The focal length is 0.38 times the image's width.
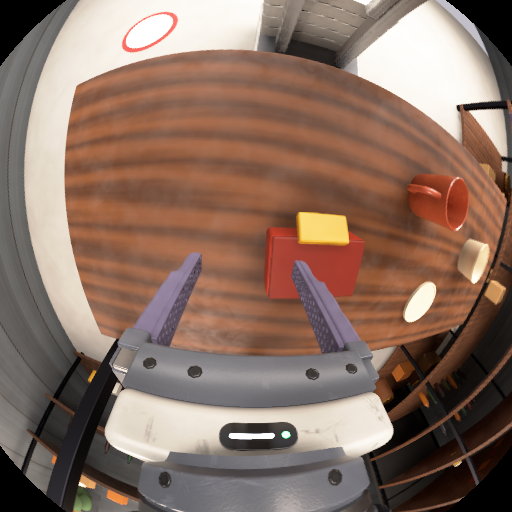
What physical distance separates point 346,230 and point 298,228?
2.62 inches

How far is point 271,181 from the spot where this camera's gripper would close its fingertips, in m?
0.15

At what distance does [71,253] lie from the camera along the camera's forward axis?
108.6 cm

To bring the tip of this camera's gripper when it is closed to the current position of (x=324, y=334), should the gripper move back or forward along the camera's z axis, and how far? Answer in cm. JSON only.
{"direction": "back", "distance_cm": 7.5}

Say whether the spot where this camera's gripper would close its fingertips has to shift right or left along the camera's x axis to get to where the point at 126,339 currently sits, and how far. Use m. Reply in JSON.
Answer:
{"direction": "left", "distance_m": 0.046}

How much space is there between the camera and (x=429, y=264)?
32.6 cm

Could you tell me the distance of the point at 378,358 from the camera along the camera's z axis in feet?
5.75

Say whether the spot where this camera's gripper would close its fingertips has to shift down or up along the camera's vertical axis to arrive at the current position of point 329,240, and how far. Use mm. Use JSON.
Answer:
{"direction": "up", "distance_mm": 28}

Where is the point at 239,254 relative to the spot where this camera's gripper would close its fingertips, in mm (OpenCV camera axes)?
(-18, -11, 128)

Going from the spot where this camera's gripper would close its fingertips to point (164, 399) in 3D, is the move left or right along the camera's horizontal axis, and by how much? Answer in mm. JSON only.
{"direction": "left", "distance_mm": 18}

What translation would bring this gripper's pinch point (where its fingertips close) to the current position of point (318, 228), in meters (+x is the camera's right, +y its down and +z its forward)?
(0.086, -0.043, 0.063)

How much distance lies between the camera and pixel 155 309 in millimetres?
86

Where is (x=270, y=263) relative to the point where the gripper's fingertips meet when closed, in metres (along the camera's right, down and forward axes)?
(0.026, 0.001, 0.082)

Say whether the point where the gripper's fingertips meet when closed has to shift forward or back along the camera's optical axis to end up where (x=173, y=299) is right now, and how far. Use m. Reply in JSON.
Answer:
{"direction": "back", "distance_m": 0.071}

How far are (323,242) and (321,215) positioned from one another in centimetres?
3.6

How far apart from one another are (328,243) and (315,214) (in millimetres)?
41

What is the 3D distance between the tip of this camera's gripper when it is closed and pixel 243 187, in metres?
0.14

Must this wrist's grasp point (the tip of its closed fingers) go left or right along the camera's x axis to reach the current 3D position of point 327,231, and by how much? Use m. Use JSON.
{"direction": "right", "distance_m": 0.098}

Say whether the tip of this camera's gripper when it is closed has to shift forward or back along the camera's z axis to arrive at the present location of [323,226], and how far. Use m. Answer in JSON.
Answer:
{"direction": "forward", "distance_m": 0.064}

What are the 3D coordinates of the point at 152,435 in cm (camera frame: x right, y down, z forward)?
(-2.5, 4.3, 2.6)
